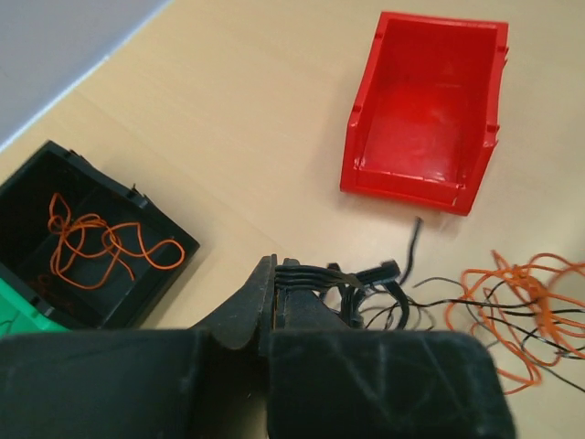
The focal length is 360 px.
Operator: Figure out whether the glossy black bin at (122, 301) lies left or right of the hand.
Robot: left
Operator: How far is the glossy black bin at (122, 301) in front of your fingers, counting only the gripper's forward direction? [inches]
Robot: 2.4
